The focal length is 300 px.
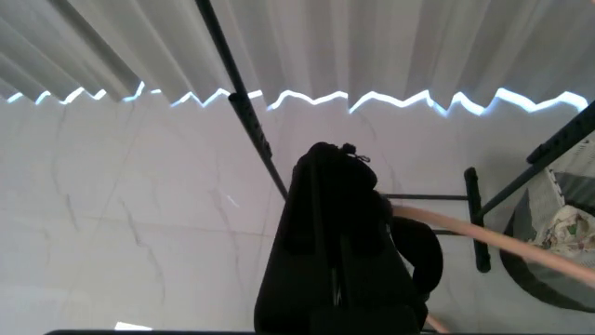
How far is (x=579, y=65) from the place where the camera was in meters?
1.13

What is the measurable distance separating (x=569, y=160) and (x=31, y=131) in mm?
2420

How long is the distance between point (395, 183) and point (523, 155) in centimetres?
53.9

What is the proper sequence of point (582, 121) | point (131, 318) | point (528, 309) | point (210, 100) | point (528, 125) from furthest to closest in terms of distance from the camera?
point (210, 100), point (528, 125), point (131, 318), point (528, 309), point (582, 121)

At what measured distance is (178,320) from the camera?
1.14 m

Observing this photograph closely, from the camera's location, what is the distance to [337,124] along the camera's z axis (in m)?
1.42

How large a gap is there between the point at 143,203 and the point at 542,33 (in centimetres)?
172.2

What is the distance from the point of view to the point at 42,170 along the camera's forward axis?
5.076 feet

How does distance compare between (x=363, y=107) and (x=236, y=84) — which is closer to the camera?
(x=236, y=84)

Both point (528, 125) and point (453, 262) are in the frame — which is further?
point (528, 125)

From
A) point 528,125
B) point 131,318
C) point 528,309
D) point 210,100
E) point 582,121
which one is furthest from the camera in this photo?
point 210,100

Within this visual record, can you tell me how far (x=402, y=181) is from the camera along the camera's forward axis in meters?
1.26

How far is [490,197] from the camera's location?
117.3 centimetres

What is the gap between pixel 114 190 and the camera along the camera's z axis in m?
1.44

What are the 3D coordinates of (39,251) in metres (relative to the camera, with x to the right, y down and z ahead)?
(-1.161, 0.370, 1.343)

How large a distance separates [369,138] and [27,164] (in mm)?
1779

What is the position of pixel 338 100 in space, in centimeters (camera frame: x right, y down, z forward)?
(20.9, -34.1, 147.1)

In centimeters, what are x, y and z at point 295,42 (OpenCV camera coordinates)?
(-0.4, -51.3, 120.6)

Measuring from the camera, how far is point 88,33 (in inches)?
53.87

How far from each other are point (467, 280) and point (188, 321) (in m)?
1.04

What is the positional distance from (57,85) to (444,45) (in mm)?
2012

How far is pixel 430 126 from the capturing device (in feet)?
4.41

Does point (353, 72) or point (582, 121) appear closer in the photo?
point (582, 121)
